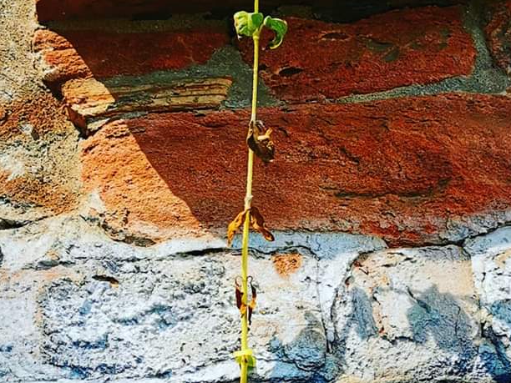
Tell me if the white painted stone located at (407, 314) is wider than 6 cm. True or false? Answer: True.
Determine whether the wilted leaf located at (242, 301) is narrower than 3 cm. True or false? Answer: True.
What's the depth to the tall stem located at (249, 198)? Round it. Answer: Around 120 cm.
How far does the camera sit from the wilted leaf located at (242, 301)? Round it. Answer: Around 119 cm.
